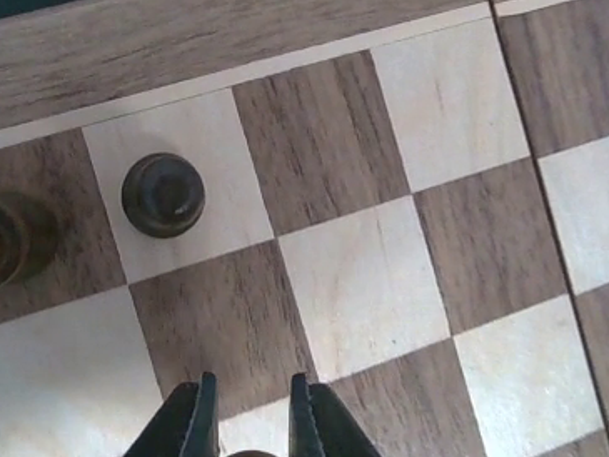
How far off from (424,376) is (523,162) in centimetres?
4.9

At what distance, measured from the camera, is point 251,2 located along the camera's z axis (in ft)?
0.412

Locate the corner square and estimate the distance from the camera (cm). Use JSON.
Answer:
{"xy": [57, 167], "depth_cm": 11.7}

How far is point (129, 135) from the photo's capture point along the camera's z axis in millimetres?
120

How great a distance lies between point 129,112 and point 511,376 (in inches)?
3.75

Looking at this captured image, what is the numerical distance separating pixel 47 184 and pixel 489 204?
0.089 meters

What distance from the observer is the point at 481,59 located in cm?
13.9

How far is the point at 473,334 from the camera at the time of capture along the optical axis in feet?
0.460

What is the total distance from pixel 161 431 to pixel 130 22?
0.258 ft

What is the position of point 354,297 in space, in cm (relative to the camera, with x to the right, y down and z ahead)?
(1.0, 1.4, 13.3)

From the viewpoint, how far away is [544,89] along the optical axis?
143 millimetres

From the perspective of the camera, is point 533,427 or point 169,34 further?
point 533,427

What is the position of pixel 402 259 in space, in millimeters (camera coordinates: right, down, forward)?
(20, 6, 136)

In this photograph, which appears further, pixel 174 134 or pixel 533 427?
pixel 533 427

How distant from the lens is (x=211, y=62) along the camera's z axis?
4.88 inches

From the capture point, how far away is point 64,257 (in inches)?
4.66

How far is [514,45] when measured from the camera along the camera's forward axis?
0.462 feet
